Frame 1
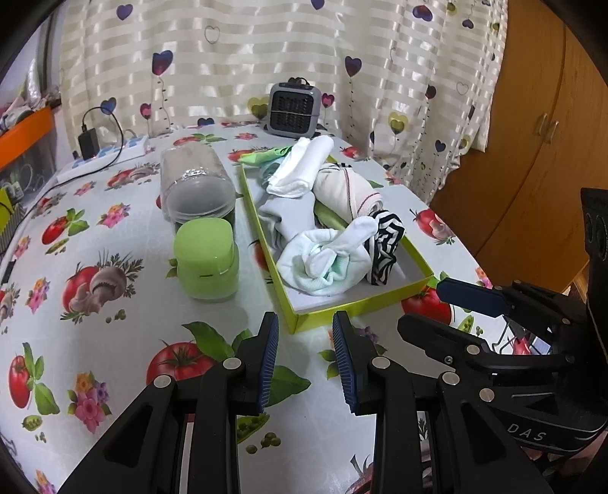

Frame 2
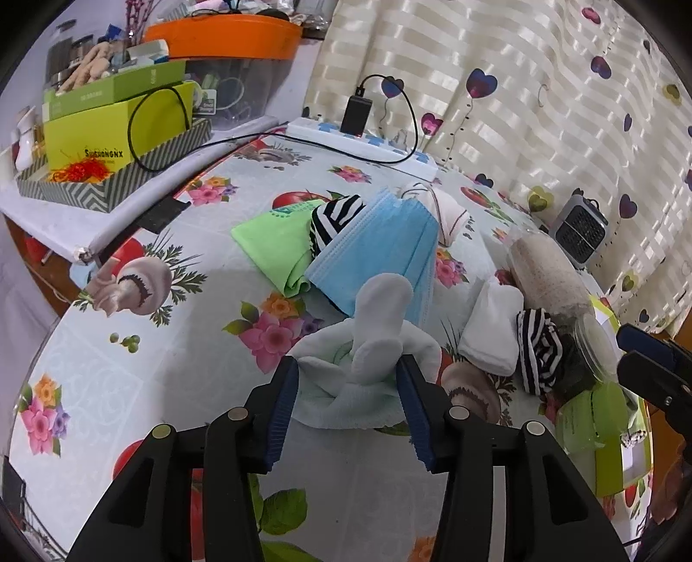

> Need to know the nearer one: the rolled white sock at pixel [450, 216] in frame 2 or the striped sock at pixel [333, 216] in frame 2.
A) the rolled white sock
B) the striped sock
B
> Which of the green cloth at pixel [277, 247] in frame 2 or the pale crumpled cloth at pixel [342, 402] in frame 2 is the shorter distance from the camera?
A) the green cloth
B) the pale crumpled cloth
B
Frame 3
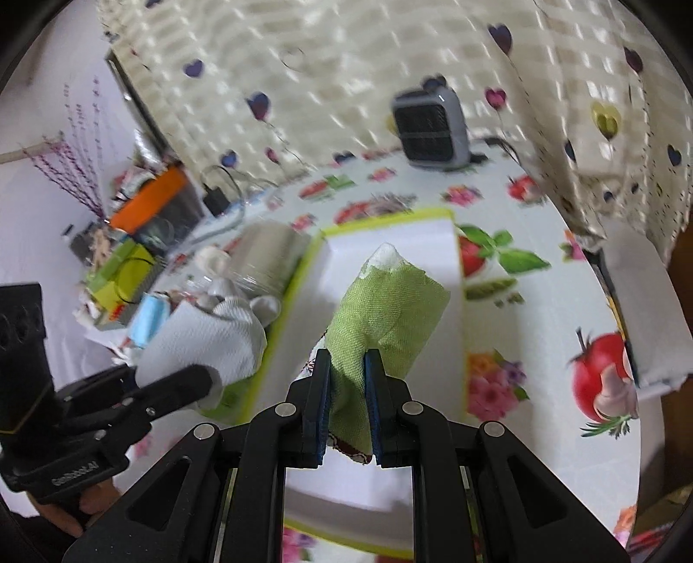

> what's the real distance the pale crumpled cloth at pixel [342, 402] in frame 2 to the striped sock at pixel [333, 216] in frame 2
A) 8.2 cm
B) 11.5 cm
B
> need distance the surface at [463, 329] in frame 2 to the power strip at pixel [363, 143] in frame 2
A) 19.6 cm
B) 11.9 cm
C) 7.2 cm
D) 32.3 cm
D
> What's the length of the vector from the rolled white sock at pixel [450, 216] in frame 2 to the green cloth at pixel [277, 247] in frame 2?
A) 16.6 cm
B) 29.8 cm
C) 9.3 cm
A
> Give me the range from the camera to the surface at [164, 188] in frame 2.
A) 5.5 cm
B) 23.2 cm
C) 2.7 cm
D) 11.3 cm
B
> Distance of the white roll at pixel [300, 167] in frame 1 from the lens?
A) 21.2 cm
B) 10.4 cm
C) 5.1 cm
A
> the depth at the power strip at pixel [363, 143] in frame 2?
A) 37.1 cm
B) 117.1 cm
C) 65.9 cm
A
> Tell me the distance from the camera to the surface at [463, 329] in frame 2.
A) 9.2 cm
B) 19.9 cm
B
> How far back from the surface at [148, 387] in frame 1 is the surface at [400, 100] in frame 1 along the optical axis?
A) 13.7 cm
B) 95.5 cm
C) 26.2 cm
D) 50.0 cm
D
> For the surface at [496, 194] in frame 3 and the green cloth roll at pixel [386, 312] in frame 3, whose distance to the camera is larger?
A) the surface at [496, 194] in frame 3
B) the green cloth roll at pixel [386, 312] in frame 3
A
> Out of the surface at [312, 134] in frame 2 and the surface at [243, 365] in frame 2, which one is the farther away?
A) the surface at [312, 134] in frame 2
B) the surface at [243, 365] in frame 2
A
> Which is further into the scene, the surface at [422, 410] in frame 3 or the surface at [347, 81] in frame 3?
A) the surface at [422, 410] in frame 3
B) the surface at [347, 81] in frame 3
B
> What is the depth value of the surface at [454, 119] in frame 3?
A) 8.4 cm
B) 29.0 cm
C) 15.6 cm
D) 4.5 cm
B
